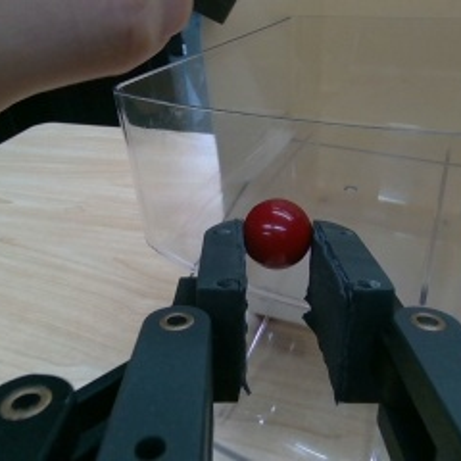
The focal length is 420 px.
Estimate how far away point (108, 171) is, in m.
0.458
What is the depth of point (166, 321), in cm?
7.0
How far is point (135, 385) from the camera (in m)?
0.055
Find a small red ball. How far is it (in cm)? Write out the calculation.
Position in the image: (277, 233)
Edge pixels: (278, 198), (278, 267)
Apparent size = 267 − 198 = 69 px
Real size ≈ 1.8 cm
Distance from the camera = focal length × real size / apparent size = 420 × 1.8 / 69 = 11.0 cm
